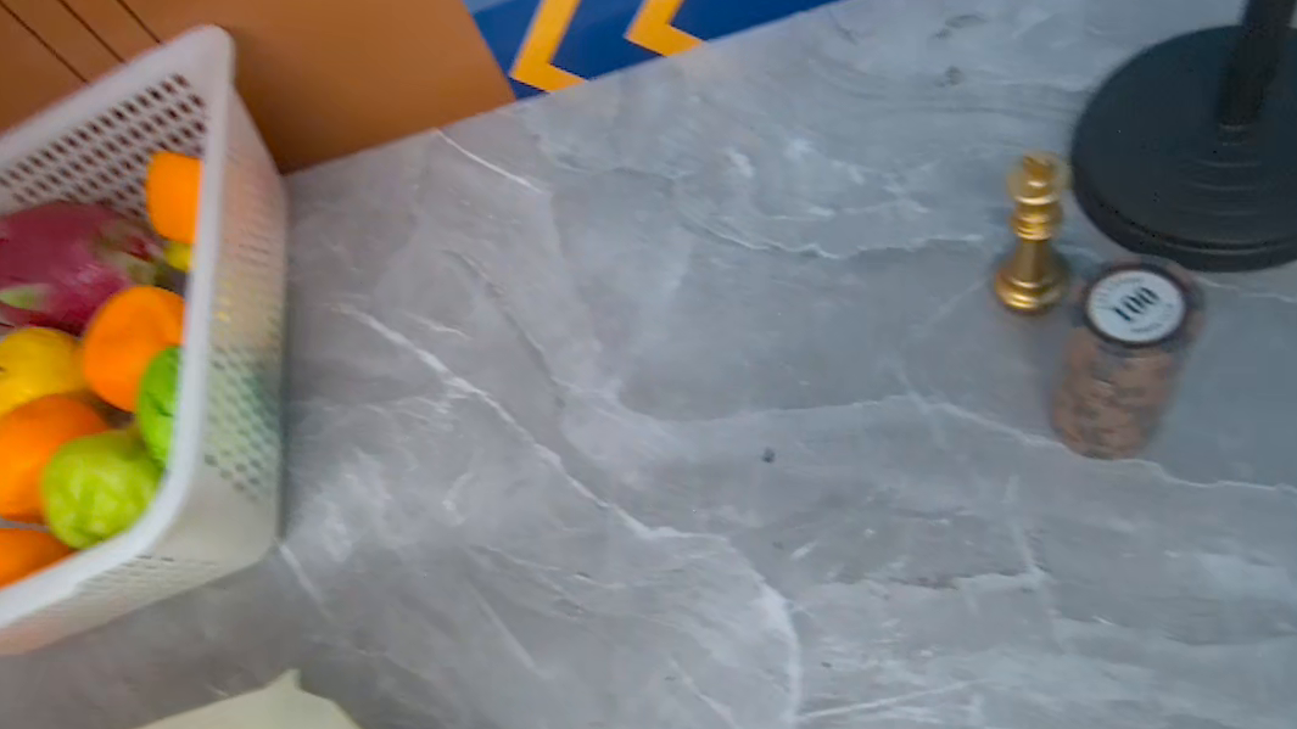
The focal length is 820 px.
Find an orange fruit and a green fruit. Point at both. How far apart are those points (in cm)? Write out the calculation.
Orange fruit: at (141, 323), depth ≈ 49.9 cm
Green fruit: at (101, 480), depth ≈ 44.3 cm
Gap in the image plane ≈ 8.7 cm
Depth gap = 49.9 − 44.3 = 5.6 cm
Total distance = √(gap in the image plane² + depth gap²) = √(8.7² + 5.6²) = 10.3 cm
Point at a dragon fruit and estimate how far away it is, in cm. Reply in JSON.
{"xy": [52, 262], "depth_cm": 52.6}
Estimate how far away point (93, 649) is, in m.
0.485
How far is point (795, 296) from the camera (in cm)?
40.8
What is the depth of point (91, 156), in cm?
57.0
